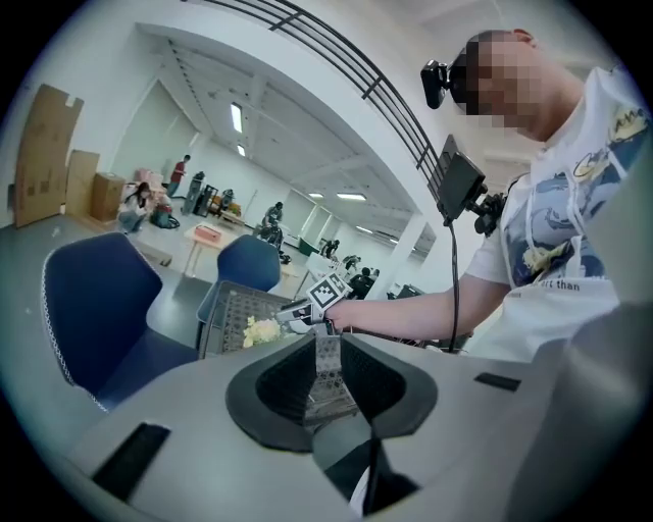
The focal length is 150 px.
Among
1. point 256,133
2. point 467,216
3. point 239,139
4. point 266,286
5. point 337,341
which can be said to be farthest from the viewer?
point 239,139

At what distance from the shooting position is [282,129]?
2595mm

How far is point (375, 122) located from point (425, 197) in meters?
1.64

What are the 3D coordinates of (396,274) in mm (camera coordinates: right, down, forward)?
(1360, 293, 2942)

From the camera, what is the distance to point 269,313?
0.67 m

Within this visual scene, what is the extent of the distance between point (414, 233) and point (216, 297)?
3.14 metres

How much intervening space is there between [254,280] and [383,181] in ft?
10.06

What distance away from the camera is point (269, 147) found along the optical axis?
374.3 cm

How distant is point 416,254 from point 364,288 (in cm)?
320.0

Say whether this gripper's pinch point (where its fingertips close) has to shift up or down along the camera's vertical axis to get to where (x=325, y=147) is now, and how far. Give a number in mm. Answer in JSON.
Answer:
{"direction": "up", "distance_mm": 2296}

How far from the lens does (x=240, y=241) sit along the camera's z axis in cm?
97.0

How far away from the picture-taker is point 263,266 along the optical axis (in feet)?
3.43

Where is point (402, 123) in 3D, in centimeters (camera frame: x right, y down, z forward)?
(120.5, -223.4, 188.0)

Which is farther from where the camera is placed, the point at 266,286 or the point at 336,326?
the point at 266,286

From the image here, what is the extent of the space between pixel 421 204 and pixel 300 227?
522.5 cm

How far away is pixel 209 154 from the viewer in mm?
4166

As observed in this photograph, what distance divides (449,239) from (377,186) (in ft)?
6.65

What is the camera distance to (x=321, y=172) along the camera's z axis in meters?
3.80

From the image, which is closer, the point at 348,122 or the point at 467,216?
the point at 348,122

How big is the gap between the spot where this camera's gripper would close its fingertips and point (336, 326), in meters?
0.29

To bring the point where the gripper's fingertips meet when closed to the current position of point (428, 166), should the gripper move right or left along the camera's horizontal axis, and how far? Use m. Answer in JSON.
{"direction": "right", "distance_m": 1.963}

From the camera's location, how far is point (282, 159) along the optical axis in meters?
4.33

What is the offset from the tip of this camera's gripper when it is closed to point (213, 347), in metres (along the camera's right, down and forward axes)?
(-0.341, 0.199, 0.241)

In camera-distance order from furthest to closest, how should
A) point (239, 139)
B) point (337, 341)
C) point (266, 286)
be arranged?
point (239, 139), point (266, 286), point (337, 341)

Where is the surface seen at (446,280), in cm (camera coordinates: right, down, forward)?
(243.9, 42.9, 273.1)

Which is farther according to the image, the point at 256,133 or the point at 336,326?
the point at 256,133

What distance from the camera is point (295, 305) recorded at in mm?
418
